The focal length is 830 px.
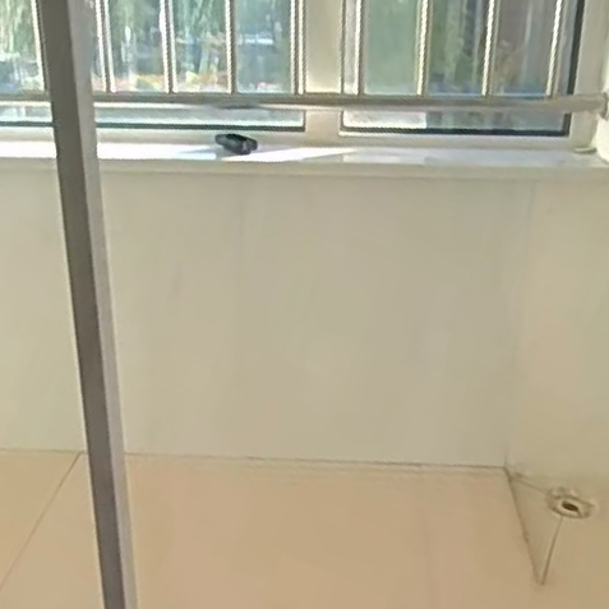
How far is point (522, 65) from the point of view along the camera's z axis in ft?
5.584

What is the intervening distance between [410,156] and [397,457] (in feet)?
2.309

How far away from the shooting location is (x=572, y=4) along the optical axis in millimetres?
1652

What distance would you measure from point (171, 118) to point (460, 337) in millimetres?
798

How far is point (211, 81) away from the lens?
1.717m

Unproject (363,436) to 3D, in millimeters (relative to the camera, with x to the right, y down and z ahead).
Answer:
(139, 312, 1973)

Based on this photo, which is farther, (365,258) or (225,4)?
(365,258)

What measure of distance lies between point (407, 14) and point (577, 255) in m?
0.623

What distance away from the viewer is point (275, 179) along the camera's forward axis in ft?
5.800

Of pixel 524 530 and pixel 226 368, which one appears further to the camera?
pixel 226 368

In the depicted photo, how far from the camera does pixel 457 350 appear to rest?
6.226ft

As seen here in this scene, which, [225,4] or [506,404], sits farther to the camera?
[506,404]

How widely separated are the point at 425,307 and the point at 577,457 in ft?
1.599

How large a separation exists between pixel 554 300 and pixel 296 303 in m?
0.573

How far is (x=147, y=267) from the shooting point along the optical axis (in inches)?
68.89

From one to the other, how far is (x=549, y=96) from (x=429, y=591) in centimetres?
102.3

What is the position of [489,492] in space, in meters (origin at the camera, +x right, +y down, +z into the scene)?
(0.401, 0.407, 1.798)

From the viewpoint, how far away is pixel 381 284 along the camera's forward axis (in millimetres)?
1893

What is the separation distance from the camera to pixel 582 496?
1.834 m

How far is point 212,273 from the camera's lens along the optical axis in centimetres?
180.9

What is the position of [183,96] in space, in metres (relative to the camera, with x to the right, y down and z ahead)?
(-0.248, -0.425, 1.712)
